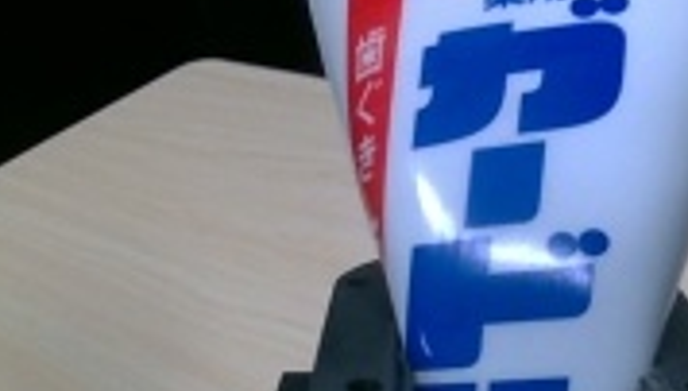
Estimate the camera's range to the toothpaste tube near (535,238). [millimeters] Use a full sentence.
The range from the camera to the toothpaste tube near (535,238) is 78 mm.
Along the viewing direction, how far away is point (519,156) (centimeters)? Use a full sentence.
Measured from the camera, point (519,156) is 7.8 cm away.
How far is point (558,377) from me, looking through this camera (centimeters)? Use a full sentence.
The depth of point (558,377) is 7.8 cm.
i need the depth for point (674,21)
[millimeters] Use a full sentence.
Point (674,21) lies at roughly 74 mm from the camera.
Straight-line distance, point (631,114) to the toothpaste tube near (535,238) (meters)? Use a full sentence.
The segment joining point (631,114) and the toothpaste tube near (535,238) has a length of 0.014 m.
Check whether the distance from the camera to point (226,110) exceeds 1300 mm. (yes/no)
No
